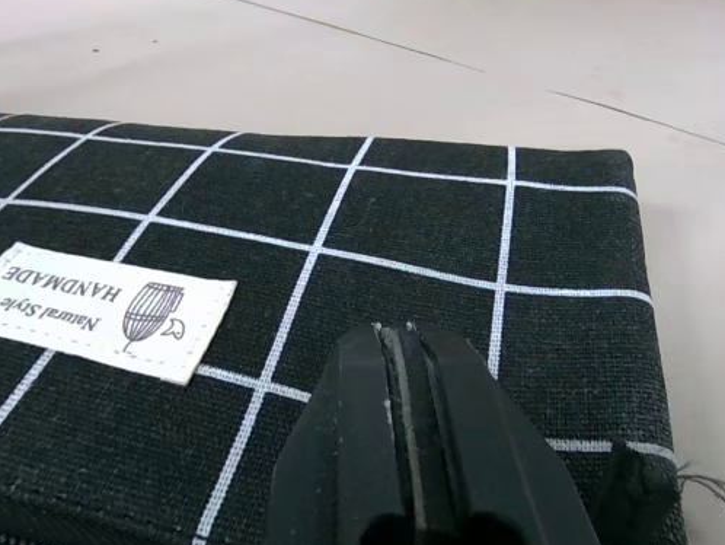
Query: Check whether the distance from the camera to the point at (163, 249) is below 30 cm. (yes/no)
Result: Yes.
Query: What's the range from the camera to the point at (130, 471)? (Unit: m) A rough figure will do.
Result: Somewhere near 0.09 m.
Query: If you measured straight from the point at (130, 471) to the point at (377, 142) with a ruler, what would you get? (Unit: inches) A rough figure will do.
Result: Best guess: 5 in.
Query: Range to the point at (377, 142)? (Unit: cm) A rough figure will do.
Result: It's roughly 17 cm from the lens.
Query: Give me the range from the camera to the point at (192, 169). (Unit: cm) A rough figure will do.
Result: I'd say 16 cm.
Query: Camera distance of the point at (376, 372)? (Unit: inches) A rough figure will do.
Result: Somewhere near 3 in.
